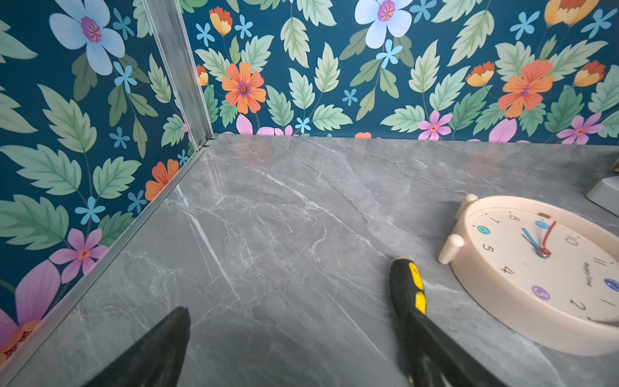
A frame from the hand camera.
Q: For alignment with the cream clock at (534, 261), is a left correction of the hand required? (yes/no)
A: no
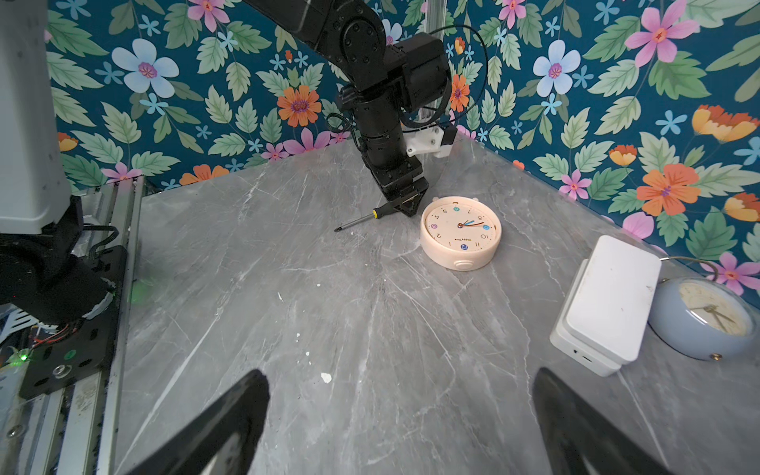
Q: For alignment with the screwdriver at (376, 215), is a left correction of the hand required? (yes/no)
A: yes
